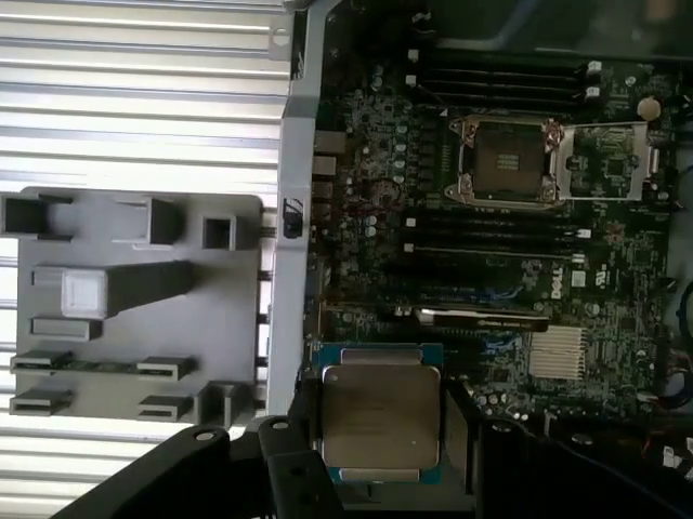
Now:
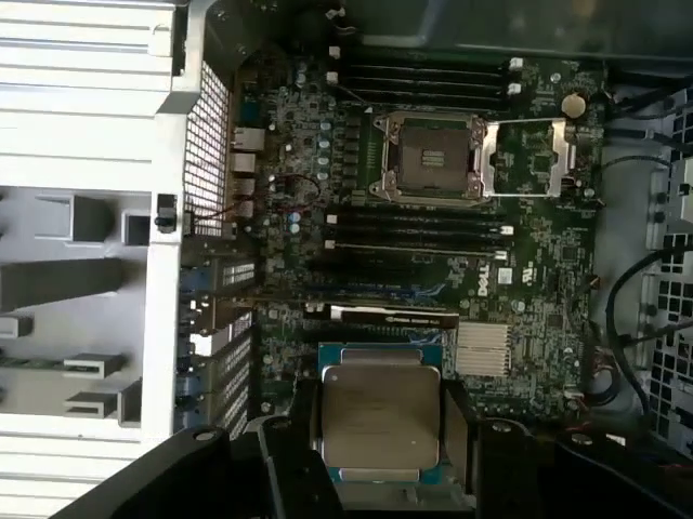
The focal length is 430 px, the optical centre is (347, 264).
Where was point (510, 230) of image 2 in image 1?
[587, 233]
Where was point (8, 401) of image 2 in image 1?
[76, 405]
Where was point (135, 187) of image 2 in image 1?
[205, 190]
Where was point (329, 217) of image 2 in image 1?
[408, 221]
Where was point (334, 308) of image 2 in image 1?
[425, 312]
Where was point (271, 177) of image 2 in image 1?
[348, 181]
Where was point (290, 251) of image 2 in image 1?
[365, 254]
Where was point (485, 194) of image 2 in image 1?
[561, 197]
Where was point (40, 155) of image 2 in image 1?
[109, 158]
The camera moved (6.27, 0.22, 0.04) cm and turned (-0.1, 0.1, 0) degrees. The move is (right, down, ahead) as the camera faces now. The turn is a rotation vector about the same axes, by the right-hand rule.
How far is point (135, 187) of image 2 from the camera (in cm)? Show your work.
Match in image 1: (205, 190)
Lens distortion: small
With the camera's turn undone = (205, 190) rotated by (0.1, -0.1, 0) degrees = (204, 189)
Disparity in x = 204 - 135 = 69 px
Pixels from centre = 204 - 347 = -143 px
Depth = (focal length · move right - pixels from centre · move ahead) / disparity = (430 · 6.27 - (-143) · 0.04) / 69 = (2696.1 - (-5.72)) / 69 = 2701.82 / 69 = 39.2 cm
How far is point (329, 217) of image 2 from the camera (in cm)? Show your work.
Match in image 1: (408, 221)
Lens distortion: small
With the camera's turn undone = (408, 221) rotated by (0.1, -0.1, 0) degrees = (407, 220)
Disparity in x = 407 - 329 = 78 px
Pixels from centre = 407 - 347 = 60 px
Depth = (focal length · move right - pixels from centre · move ahead) / disparity = (430 · 6.27 - 60 · 0.04) / 78 = (2696.1 - 2.4) / 78 = 2693.7 / 78 = 34.5 cm
